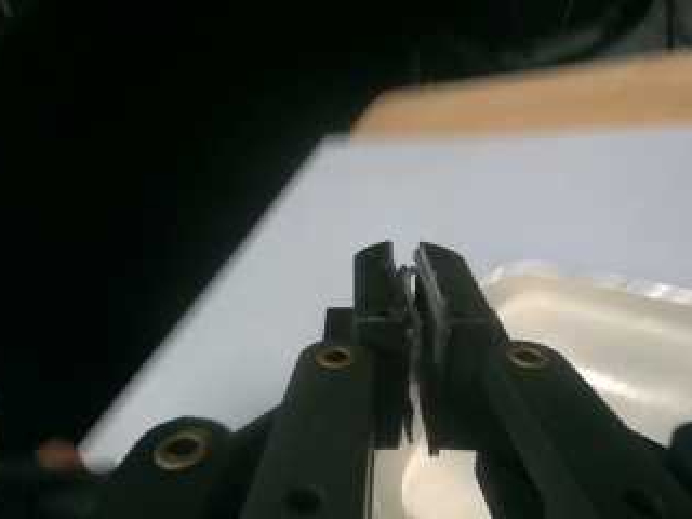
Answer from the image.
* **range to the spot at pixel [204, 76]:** 32 in
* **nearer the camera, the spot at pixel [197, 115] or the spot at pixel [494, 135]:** The spot at pixel [494, 135]
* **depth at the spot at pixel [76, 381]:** 31 in
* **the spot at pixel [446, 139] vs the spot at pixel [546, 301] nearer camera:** The spot at pixel [546, 301]
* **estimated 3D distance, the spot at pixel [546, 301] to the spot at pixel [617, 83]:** 8 in
